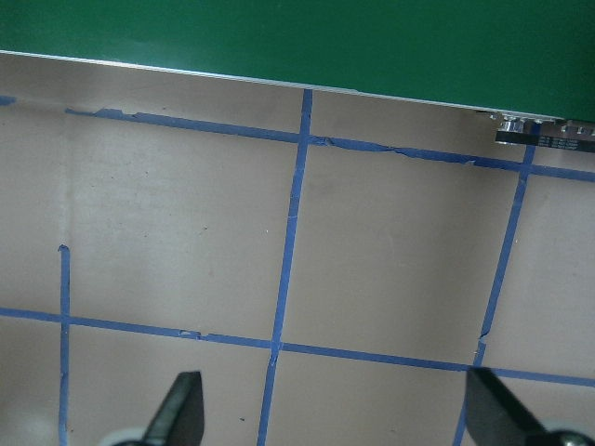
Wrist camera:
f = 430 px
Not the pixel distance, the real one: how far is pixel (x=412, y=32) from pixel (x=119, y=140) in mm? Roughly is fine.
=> 306
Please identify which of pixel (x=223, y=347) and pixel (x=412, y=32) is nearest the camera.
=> pixel (x=412, y=32)
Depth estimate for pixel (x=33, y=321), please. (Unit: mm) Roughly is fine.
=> 494
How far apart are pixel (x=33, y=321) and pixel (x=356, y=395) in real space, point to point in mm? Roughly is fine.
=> 386
